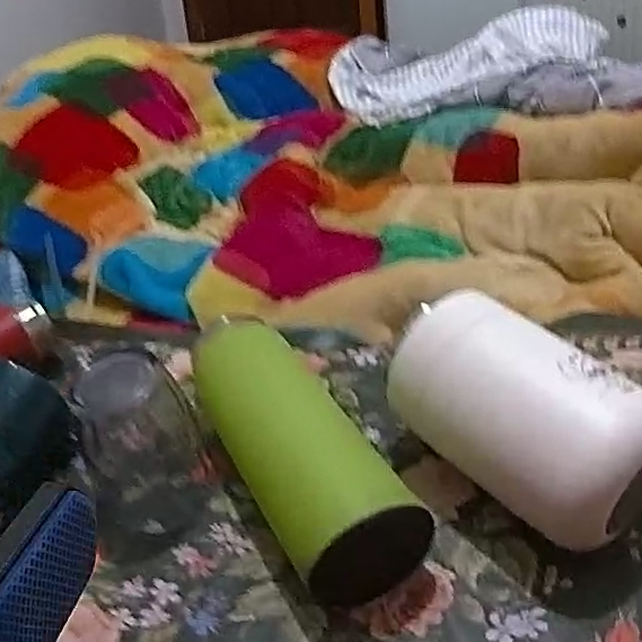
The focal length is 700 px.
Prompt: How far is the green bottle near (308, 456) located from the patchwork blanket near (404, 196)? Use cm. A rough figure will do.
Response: 52 centimetres

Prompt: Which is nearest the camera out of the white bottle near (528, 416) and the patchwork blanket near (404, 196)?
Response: The white bottle

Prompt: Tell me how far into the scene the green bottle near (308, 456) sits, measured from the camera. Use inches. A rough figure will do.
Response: 12 inches

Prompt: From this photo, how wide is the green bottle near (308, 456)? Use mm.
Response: 62 millimetres

